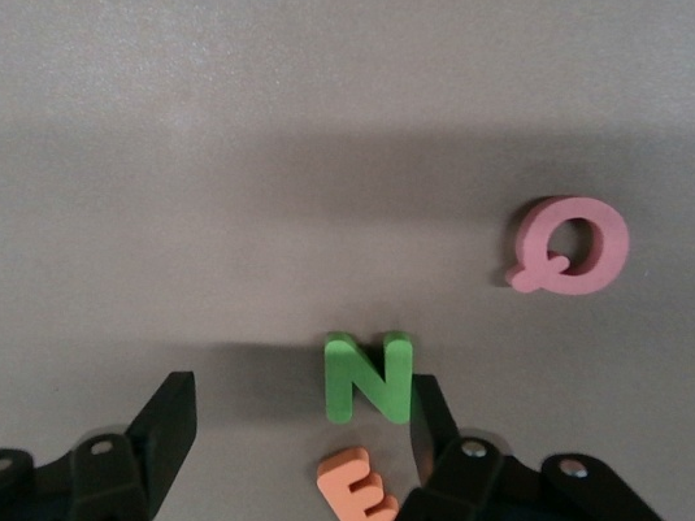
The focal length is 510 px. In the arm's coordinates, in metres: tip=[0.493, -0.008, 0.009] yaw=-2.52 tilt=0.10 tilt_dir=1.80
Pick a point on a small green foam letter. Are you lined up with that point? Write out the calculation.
Small green foam letter: at (350, 369)
Spot straight below the gripper: (305, 386)
Error right in the picture ≈ 0.016 m
Error up in the picture ≈ 0.011 m
Picture right, in the arm's axes = (cos(yaw), sin(yaw)) = (cos(-2.52), sin(-2.52)) = (-0.813, -0.582)
Picture up, in the arm's axes = (-sin(yaw), cos(yaw)) = (0.582, -0.813)
Move = error right × picture right + error up × picture up = 0.016 × (-0.813, -0.582) + 0.011 × (0.582, -0.813) = (-0.007, -0.018) m
Target = tip + move = (0.493, -0.008) + (-0.007, -0.018) = (0.486, -0.026) m
Distance to move = √((-0.007)² + (-0.018)²) = 0.019 m
Lined up (within 0.02 m)? 0.019 < 0.02, so yes
